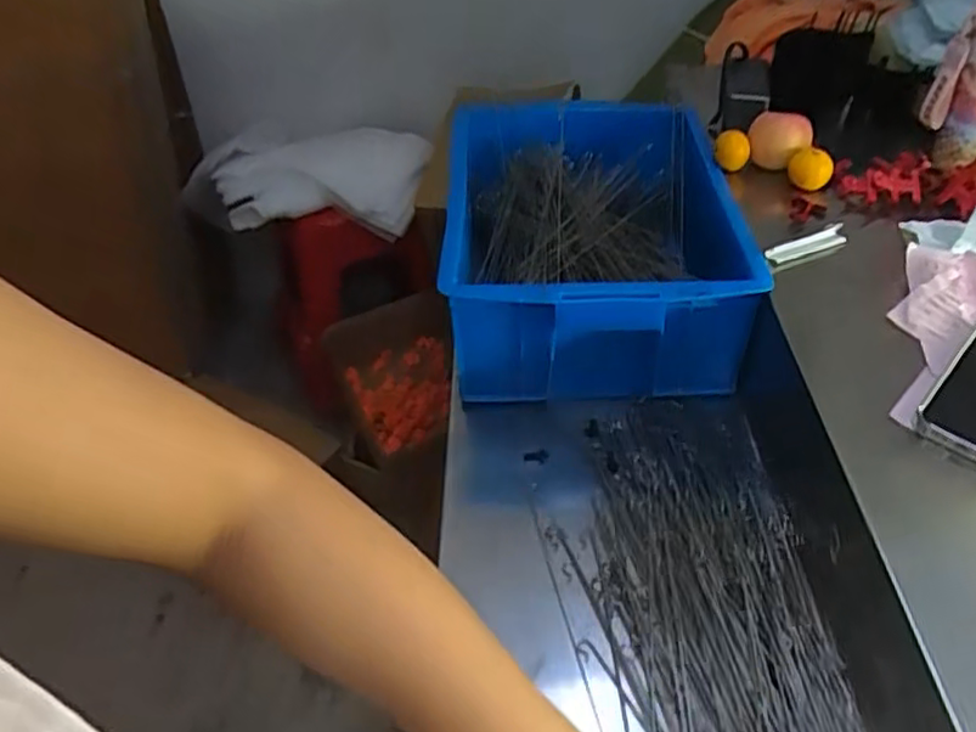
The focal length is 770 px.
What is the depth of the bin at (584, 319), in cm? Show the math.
Endpoints: (436, 275), (772, 275)
Actual size ≈ 38.0 cm
Size in the image = 772 − 436 = 336 px
Depth = focal length × actual size / size in the image = 770 × 38.0 / 336 = 87.1 cm
